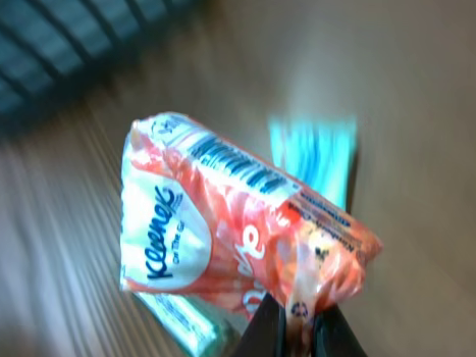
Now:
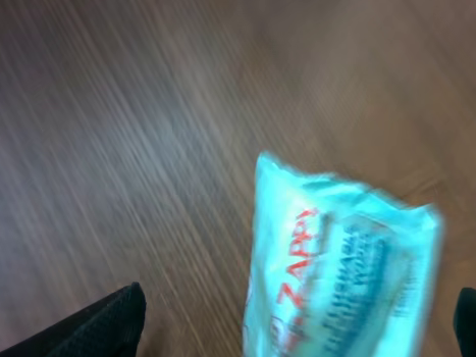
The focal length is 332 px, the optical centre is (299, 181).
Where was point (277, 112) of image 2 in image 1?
[280, 110]
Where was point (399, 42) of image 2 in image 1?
[336, 55]
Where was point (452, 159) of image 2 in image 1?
[374, 102]
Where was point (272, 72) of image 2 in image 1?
[275, 94]
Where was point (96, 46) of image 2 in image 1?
[205, 109]
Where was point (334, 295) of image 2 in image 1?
[299, 160]
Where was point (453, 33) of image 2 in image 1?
[368, 36]
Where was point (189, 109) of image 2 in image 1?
[244, 121]
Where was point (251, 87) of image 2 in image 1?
[267, 103]
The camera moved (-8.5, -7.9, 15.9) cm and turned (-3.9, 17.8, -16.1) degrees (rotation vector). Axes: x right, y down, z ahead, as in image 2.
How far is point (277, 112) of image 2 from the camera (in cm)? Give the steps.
Same point in image 1: (280, 110)
Lens distortion: small
With the camera's turn undone = (280, 110) rotated by (3.9, -17.8, 16.1) degrees = (197, 63)
Shift in x = 197 - 277 = -80 px
Pixels from centre = 197 - 299 = -102 px
Depth = (focal length * move right - pixels from centre * move ahead) / shift = (332 * (-8.5) - (-102) * 15.9) / (-80) = (-2822 - (-1621.8)) / (-80) = -1200.2 / (-80) = 15.0 cm
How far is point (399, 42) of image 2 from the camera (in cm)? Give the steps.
Same point in image 1: (336, 55)
Lens distortion: small
With the camera's turn undone = (336, 55) rotated by (3.9, -17.8, 16.1) degrees = (271, 30)
Shift in x = 271 - 399 = -128 px
Pixels from centre = 271 - 299 = -28 px
Depth = (focal length * move right - pixels from centre * move ahead) / shift = (332 * (-8.5) - (-28) * 15.9) / (-128) = (-2822 - (-445.2)) / (-128) = -2376.8 / (-128) = 18.6 cm
